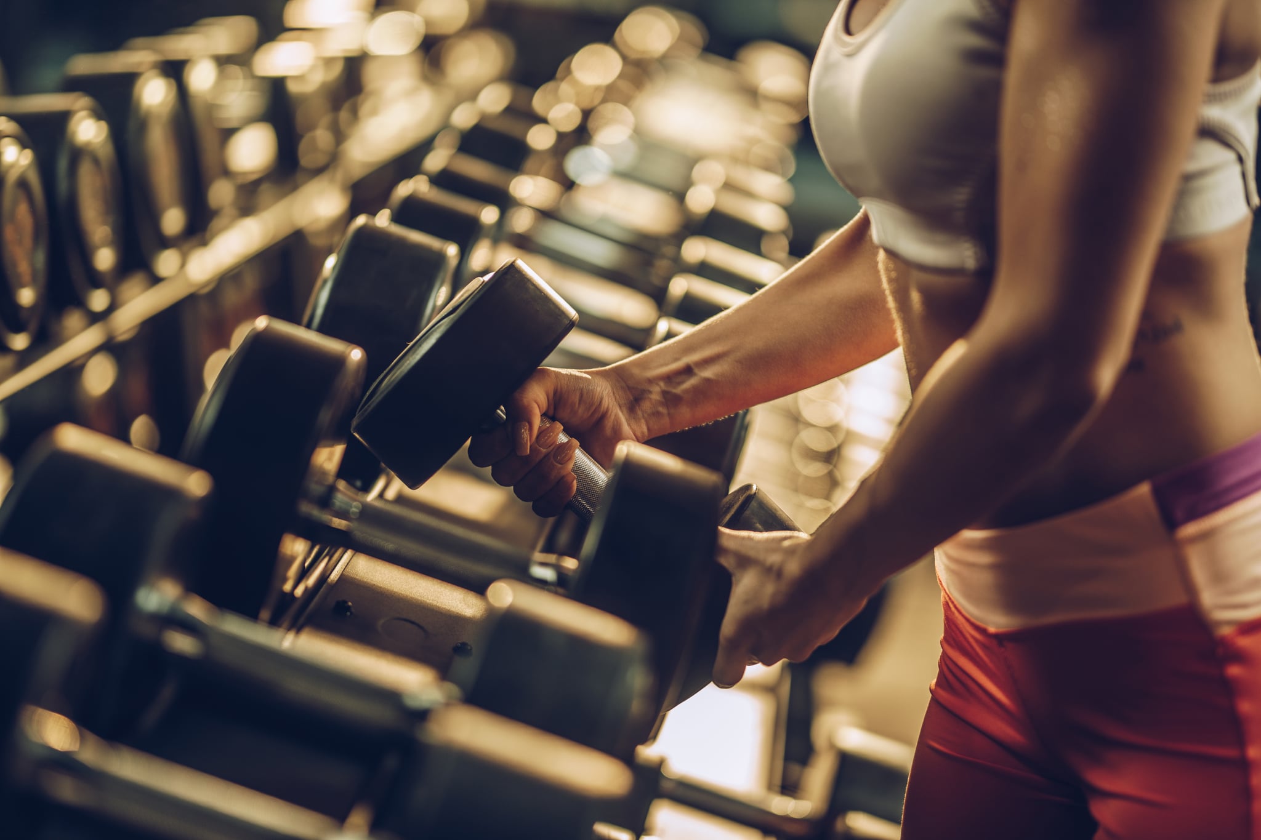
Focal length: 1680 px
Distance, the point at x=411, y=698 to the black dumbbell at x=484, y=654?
4.6 centimeters
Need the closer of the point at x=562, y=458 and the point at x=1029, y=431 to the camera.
the point at x=1029, y=431
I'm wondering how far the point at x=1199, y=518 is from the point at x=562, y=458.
37.4 centimeters
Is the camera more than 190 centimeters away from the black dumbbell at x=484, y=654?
no
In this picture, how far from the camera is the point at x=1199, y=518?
81.1 centimeters
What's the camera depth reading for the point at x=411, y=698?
80.5 centimeters
